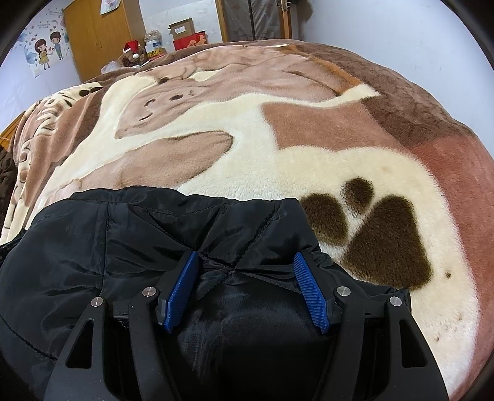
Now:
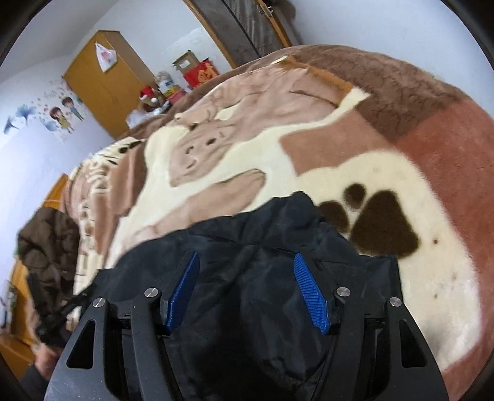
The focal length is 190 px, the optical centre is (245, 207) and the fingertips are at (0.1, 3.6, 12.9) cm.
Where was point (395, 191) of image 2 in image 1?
[410, 201]
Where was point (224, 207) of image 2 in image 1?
[167, 169]
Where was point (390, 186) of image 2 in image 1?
[404, 193]
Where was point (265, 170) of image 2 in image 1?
[235, 134]
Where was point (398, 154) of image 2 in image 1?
[414, 160]
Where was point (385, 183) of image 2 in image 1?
[397, 188]
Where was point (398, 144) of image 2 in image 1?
[413, 150]
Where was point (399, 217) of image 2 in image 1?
[412, 236]
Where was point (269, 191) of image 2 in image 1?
[235, 159]
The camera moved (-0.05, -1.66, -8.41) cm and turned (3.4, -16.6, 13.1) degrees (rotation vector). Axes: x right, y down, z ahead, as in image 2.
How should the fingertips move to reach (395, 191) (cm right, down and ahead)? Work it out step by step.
Match in image 1: (410, 201)
Lens distortion: too large to triangulate
Depth by eye ≈ 15.4 cm
Right of the camera ≈ 15.9 cm
Down from the camera ≈ -1.7 cm
Offset = (right, down, depth) − fingertips = (15.9, -1.7, 15.4) − (0.1, 3.6, 12.9) = (15.8, -5.3, 2.5) cm
Is that point where the fingertips would close? no
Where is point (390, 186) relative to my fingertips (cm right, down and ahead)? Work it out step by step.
Match in image 1: (404, 193)
Lens distortion: too large to triangulate
Depth by eye ≈ 16.1 cm
Right of the camera ≈ 15.7 cm
Down from the camera ≈ -2.2 cm
Offset = (right, down, depth) − fingertips = (15.7, -2.2, 16.1) − (0.1, 3.6, 12.9) = (15.6, -5.8, 3.2) cm
Is that point where the fingertips would close? no
